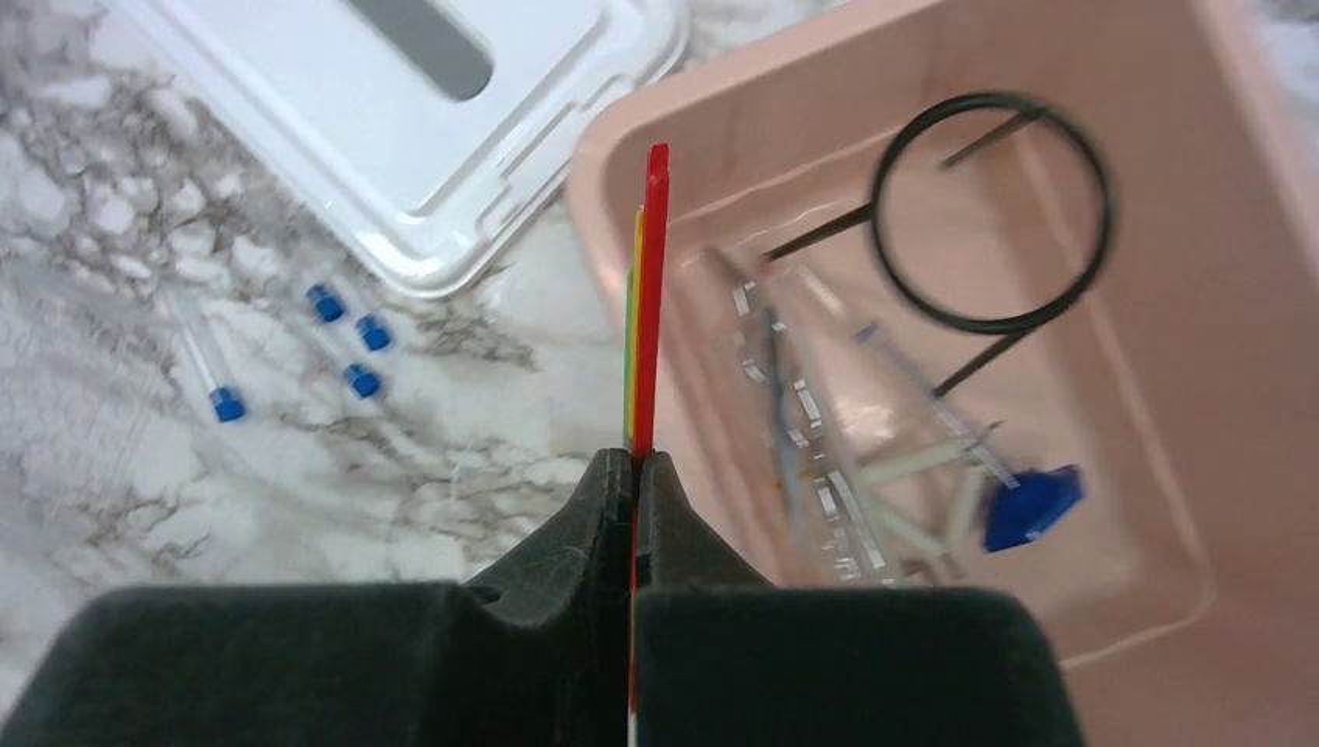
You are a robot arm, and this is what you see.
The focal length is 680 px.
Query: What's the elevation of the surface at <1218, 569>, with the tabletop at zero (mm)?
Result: 49 millimetres.
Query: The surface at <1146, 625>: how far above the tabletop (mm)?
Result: 35 millimetres.
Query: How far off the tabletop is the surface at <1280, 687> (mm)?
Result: 94 millimetres.
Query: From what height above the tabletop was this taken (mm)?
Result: 354 millimetres.
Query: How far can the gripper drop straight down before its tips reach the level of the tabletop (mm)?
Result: 206 millimetres.
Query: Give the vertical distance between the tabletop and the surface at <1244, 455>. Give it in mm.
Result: 83 millimetres.
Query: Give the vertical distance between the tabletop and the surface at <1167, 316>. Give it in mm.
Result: 75 millimetres.
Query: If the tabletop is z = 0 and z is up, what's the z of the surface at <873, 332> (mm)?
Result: 0 millimetres.
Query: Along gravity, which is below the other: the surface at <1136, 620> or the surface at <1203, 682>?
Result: The surface at <1136, 620>.
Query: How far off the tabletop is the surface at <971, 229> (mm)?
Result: 0 millimetres.
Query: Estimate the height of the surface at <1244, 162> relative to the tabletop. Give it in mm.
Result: 134 millimetres.
